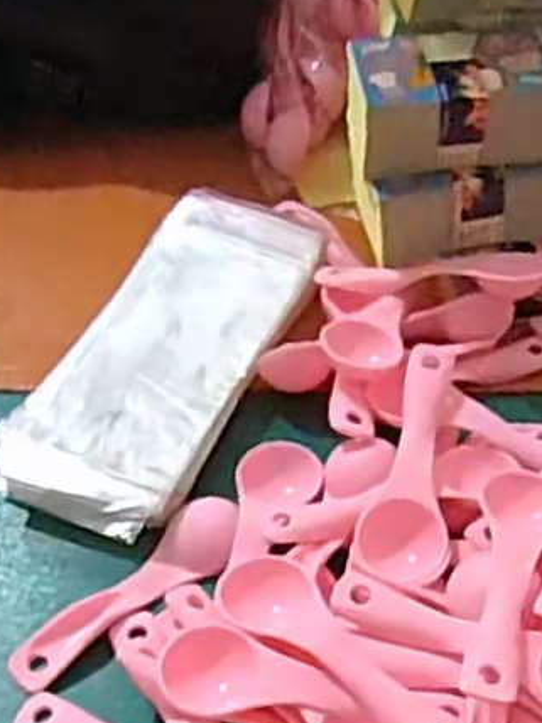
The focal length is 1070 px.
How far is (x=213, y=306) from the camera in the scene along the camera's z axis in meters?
0.518

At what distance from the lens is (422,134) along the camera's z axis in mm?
494

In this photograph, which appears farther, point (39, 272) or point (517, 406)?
point (39, 272)

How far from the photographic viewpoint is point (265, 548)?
0.437 metres

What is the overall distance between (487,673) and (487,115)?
255 mm

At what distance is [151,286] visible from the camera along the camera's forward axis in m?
0.533

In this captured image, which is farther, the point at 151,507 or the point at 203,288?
the point at 203,288

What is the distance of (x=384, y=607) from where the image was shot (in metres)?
0.395

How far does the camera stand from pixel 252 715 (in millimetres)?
369

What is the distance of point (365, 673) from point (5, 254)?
1.062ft

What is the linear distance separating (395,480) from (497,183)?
0.159 m

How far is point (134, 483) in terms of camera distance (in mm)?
452

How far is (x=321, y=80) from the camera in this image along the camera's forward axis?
61.9 cm

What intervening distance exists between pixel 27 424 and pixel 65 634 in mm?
102

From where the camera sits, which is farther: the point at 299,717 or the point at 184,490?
the point at 184,490

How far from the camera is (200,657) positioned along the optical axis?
0.376m

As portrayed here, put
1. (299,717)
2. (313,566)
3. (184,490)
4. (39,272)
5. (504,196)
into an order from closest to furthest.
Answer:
(299,717), (313,566), (184,490), (504,196), (39,272)

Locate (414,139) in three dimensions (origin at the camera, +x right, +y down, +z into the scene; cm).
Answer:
(6.5, -9.9, 49.5)

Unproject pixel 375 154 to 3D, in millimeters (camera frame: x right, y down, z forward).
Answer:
(48, -93, 500)

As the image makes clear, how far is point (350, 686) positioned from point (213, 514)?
106mm

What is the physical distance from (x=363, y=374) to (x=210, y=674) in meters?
0.155

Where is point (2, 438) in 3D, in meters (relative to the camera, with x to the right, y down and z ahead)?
(-0.115, 0.034, 0.473)

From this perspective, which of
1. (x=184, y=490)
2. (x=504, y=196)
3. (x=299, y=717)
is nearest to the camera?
(x=299, y=717)
